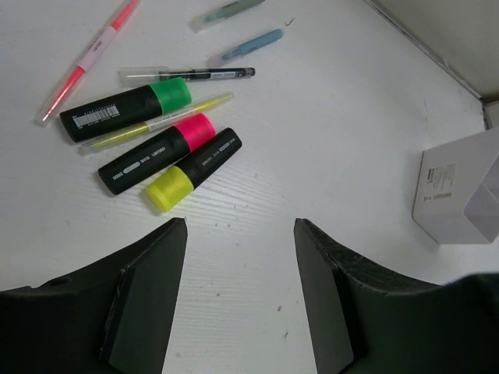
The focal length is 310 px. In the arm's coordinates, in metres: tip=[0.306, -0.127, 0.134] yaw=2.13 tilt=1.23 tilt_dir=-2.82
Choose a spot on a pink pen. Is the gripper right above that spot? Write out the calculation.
Pink pen: at (47, 113)
Going straight down, the gripper lands at: (161, 245)
Offset right in the picture ≈ -0.093 m
Offset up in the picture ≈ 0.091 m
Picture right, in the arm's axes = (cos(yaw), sin(yaw)) = (cos(2.13), sin(2.13)) = (-0.531, 0.848)
Picture up, in the arm's axes = (-sin(yaw), cos(yaw)) = (-0.848, -0.531)
Move = offset right × picture right + offset up × picture up = -0.093 × (-0.531, 0.848) + 0.091 × (-0.848, -0.531) = (-0.028, -0.127) m
Target = tip + move = (0.306, -0.127) + (-0.028, -0.127) = (0.278, -0.254) m
Length of the move = √((-0.028)² + (-0.127)²) = 0.130 m
Lined up (within 0.02 m)? 0.130 ≥ 0.02, so no
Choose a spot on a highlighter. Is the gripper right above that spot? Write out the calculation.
Highlighter: at (184, 177)
Going straight down, the gripper lands at: (161, 245)
Offset right in the picture ≈ 0.010 m
Offset up in the picture ≈ 0.055 m
Picture right, in the arm's axes = (cos(yaw), sin(yaw)) = (cos(2.13), sin(2.13)) = (-0.531, 0.848)
Picture up, in the arm's axes = (-sin(yaw), cos(yaw)) = (-0.848, -0.531)
Move = offset right × picture right + offset up × picture up = 0.010 × (-0.531, 0.848) + 0.055 × (-0.848, -0.531) = (-0.052, -0.021) m
Target = tip + move = (0.306, -0.127) + (-0.052, -0.021) = (0.254, -0.148) m
Length of the move = √((-0.052)² + (-0.021)²) = 0.056 m
Lined up (within 0.02 m)? 0.056 ≥ 0.02, so no
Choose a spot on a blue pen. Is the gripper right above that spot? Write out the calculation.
Blue pen: at (238, 52)
Going straight down, the gripper lands at: (161, 245)
Offset right in the picture ≈ 0.062 m
Offset up in the picture ≈ 0.203 m
Picture right, in the arm's axes = (cos(yaw), sin(yaw)) = (cos(2.13), sin(2.13)) = (-0.531, 0.848)
Picture up, in the arm's axes = (-sin(yaw), cos(yaw)) = (-0.848, -0.531)
Move = offset right × picture right + offset up × picture up = 0.062 × (-0.531, 0.848) + 0.203 × (-0.848, -0.531) = (-0.205, -0.055) m
Target = tip + move = (0.306, -0.127) + (-0.205, -0.055) = (0.101, -0.182) m
Length of the move = √((-0.205)² + (-0.055)²) = 0.212 m
Lined up (within 0.02 m)? 0.212 ≥ 0.02, so no
